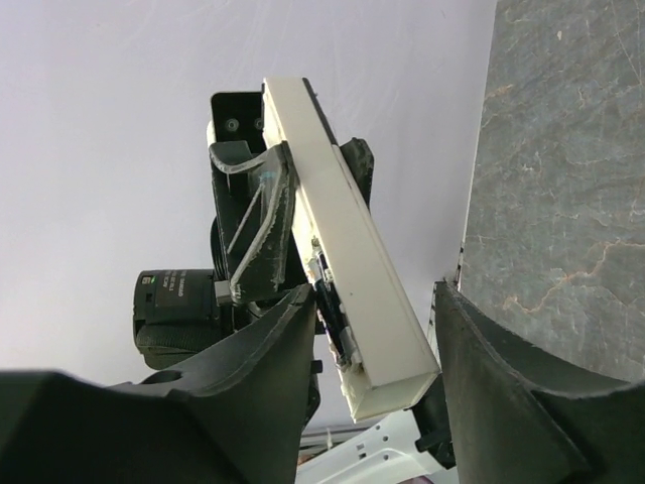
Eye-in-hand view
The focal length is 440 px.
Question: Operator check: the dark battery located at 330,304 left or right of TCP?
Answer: Left.

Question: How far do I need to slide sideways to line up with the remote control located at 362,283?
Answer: Left: 4 mm.

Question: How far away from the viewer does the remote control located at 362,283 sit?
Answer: 134 mm.

